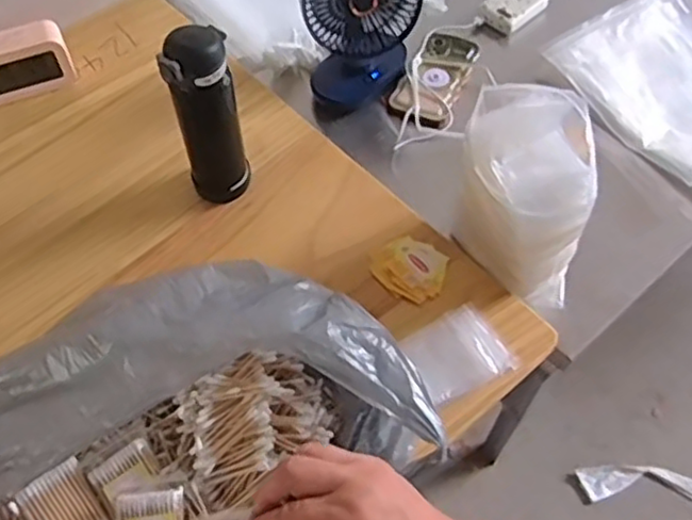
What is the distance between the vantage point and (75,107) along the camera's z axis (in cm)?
88.1

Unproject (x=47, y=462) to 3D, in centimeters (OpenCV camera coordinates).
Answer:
(-24.9, 16.9, 57.1)

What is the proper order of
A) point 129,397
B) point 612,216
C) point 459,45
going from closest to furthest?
point 129,397 → point 612,216 → point 459,45

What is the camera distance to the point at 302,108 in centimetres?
100.3

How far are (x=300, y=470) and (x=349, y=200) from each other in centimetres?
43.8

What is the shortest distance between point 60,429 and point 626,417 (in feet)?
3.217

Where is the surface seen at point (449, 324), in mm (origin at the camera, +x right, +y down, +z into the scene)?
(102, 64, 707)

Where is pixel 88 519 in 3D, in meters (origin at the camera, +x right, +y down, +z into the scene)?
(-0.219, 0.221, 0.586)

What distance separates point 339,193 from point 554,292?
10.41 inches

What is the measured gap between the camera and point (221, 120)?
0.736m

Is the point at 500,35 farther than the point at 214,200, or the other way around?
the point at 500,35

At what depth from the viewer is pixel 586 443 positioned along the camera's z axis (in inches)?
47.27

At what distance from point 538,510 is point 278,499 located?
33.02 inches

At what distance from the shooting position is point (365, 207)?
802mm

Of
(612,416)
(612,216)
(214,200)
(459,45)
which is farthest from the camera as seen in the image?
(612,416)

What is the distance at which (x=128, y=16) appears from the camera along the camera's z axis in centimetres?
99.3

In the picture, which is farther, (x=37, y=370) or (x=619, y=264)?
(x=619, y=264)

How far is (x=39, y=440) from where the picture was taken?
0.565 m

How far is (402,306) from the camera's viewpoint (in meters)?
0.739

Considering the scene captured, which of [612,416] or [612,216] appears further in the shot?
[612,416]

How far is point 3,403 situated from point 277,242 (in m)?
0.325

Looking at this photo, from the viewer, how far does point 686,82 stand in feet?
3.207

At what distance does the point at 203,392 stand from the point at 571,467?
79.0 cm
